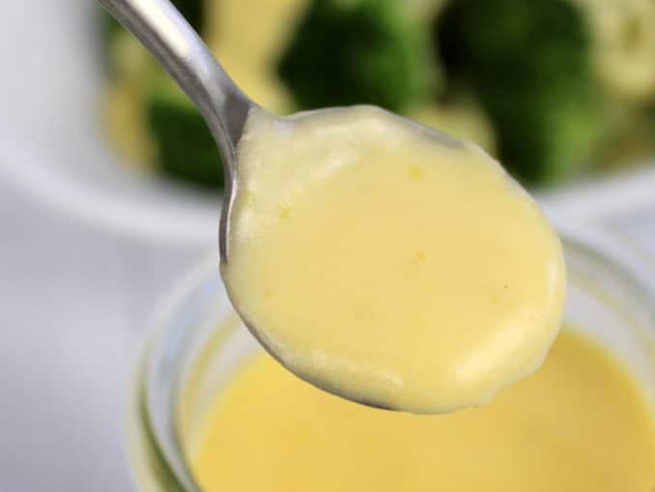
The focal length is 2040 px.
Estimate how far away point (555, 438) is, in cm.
27.8
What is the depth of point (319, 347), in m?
0.235
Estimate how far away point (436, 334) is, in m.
0.234
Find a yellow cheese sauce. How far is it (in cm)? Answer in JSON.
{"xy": [434, 473], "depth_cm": 27.4}
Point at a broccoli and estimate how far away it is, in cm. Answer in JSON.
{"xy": [527, 72], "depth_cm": 41.3}
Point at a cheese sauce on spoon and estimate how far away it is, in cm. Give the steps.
Pixel: (389, 261)
Endpoints: (238, 171), (547, 350)
Apparent size = √((547 − 238)² + (350 − 171)²) = 357 px
Real size ≈ 4.1 cm
Depth = focal length × real size ÷ apparent size = 2040 × 4.1 ÷ 357 = 23.4 cm
